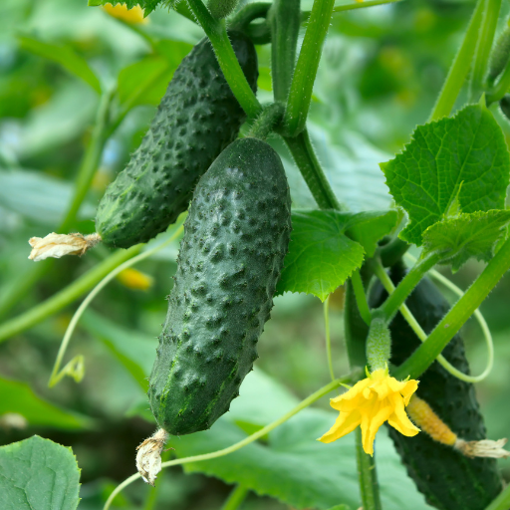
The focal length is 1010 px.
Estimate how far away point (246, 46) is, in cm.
41.5
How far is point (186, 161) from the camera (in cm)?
40.3
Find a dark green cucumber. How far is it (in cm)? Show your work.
Location: (222, 286)
Edges: (180, 433), (260, 140)
Apparent span = √((260 − 180)² + (433 − 140)²) = 304 px
True span ≈ 10.9 cm
Depth = focal length × true span / apparent span = 1010 × 10.9 / 304 = 36.2 cm
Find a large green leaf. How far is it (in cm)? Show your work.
Location: (330, 248)
Edges: (277, 285), (395, 211)
Apparent span = √((395 − 277)² + (285 − 211)²) = 139 px
True span ≈ 5.4 cm
Depth = focal length × true span / apparent span = 1010 × 5.4 / 139 = 39.2 cm
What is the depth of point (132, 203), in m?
0.401
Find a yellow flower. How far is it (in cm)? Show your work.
Location: (373, 408)
Edges: (319, 438), (417, 385)
Apparent span = √((417 − 319)² + (438 − 385)²) = 111 px
True span ≈ 3.9 cm
Depth = focal length × true span / apparent span = 1010 × 3.9 / 111 = 35.5 cm
